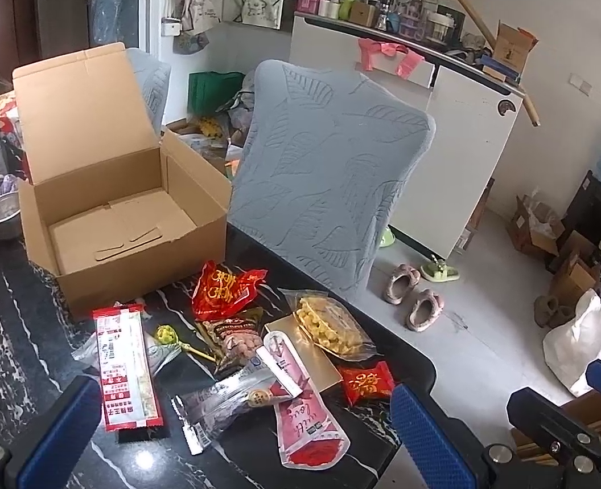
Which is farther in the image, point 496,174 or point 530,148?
point 496,174

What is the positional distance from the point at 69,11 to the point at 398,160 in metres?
3.10

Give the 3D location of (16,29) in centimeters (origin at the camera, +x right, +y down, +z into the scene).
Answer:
(-267.7, -231.5, 214.5)

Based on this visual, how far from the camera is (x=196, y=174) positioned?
0.49m

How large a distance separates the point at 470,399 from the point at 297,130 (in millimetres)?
1200

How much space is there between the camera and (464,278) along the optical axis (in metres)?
1.75

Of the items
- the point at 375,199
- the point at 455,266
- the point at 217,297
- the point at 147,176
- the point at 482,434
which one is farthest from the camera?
the point at 455,266

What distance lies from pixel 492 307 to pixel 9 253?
6.416 feet

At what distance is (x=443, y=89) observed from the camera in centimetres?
134.1

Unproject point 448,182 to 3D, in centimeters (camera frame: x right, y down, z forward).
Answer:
(71.6, -30.2, 155.8)

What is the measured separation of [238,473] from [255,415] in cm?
6.8

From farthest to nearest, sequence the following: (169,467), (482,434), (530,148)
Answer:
(530,148) > (482,434) > (169,467)

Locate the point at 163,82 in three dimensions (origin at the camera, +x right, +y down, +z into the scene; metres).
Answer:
(-0.278, -0.354, 0.652)

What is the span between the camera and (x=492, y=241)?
212.9cm

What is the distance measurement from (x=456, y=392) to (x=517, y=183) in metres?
1.72

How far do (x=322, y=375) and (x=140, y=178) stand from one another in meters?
0.45

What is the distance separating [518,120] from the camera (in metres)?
1.97

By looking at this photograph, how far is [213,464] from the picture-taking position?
288 mm

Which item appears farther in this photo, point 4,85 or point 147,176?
point 4,85

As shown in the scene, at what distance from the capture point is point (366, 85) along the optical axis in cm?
75.1

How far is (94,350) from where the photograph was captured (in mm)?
315

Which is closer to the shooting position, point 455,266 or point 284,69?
point 284,69

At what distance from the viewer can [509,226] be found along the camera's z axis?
227.8 cm
